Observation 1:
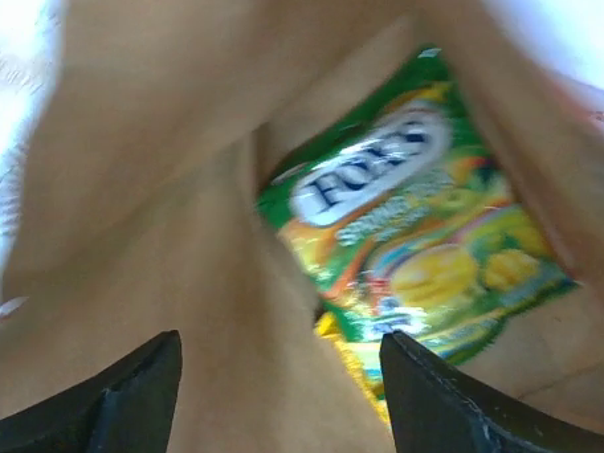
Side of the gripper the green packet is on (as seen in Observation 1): right
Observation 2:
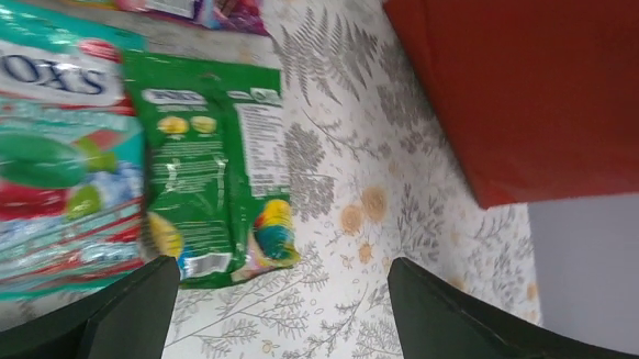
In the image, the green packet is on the left.
